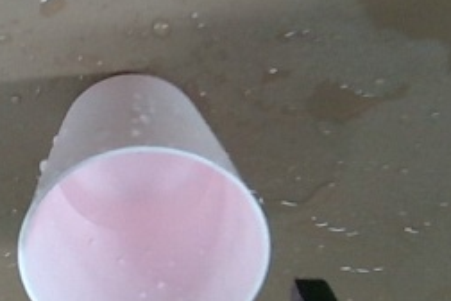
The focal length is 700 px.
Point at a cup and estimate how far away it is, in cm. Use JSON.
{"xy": [144, 172], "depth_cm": 29.6}
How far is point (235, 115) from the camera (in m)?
0.291
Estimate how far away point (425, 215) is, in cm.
31.3
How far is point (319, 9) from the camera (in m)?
0.275
